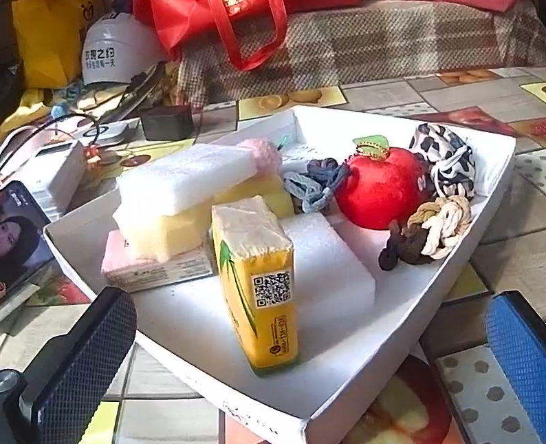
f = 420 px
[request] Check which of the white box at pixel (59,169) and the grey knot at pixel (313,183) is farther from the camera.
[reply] white box
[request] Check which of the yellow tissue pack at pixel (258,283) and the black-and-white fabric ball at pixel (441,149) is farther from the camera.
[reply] black-and-white fabric ball
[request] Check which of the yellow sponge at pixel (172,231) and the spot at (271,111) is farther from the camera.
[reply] spot at (271,111)
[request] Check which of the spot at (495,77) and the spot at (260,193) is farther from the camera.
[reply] spot at (495,77)
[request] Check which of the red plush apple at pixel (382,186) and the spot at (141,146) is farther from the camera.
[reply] spot at (141,146)
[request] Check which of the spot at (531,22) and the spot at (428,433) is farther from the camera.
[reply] spot at (531,22)
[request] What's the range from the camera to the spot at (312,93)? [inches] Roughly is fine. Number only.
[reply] 24
